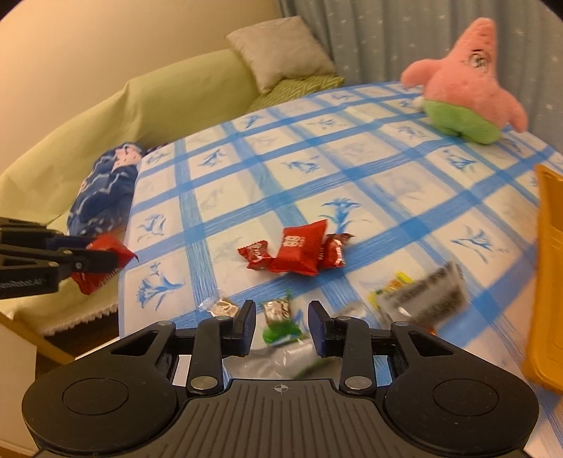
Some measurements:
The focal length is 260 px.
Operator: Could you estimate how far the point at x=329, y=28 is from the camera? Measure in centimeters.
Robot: 93.6 centimeters
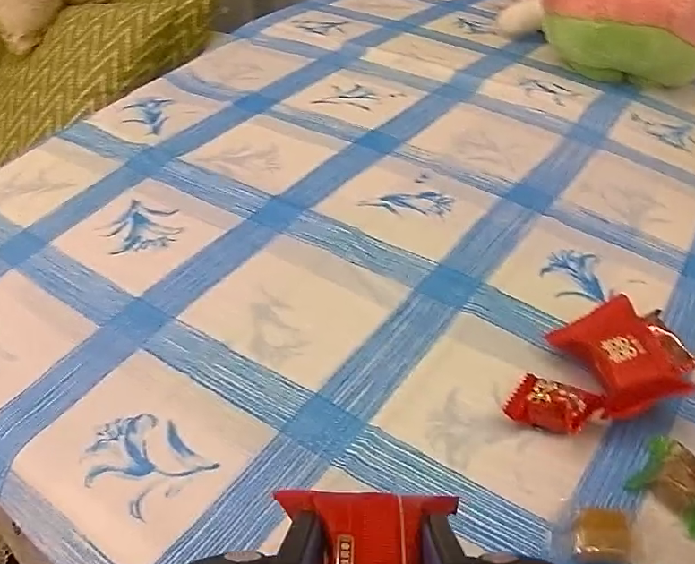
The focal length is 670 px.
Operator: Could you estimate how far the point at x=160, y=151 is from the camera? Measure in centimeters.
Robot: 46.6 centimeters
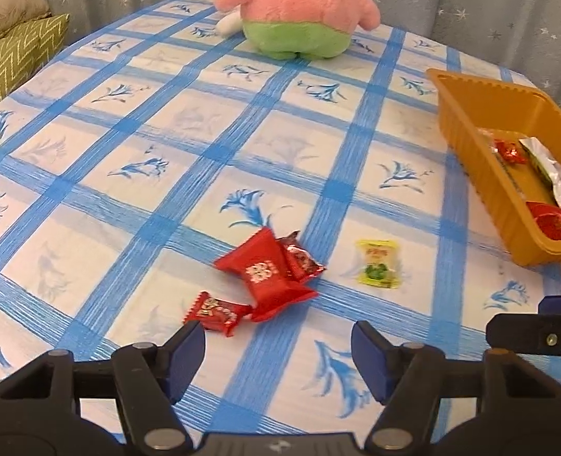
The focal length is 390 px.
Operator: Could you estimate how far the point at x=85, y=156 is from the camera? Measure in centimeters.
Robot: 35.7 centimeters
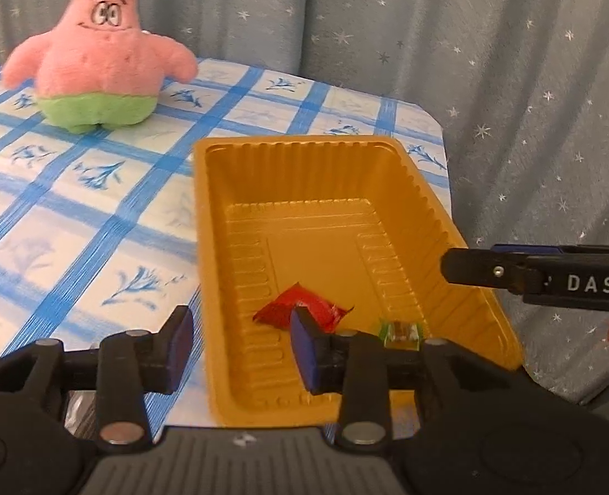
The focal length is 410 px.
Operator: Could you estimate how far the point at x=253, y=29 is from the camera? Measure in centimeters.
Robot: 63.1 centimeters
